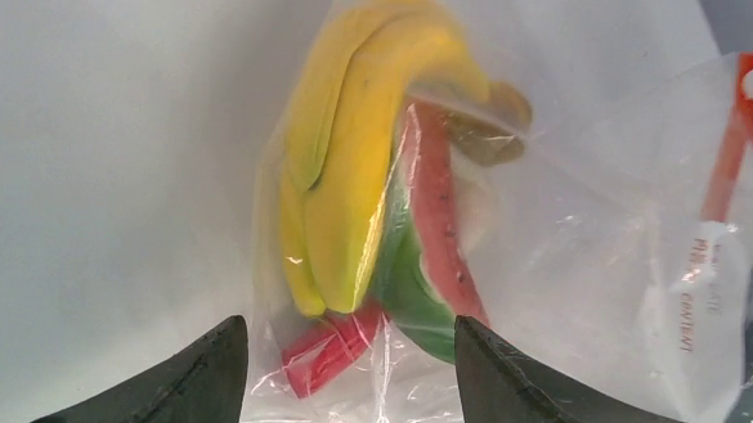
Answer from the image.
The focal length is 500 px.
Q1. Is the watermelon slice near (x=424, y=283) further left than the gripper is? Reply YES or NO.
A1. NO

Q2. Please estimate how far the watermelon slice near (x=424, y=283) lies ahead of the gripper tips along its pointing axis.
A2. Roughly 0.049 metres.

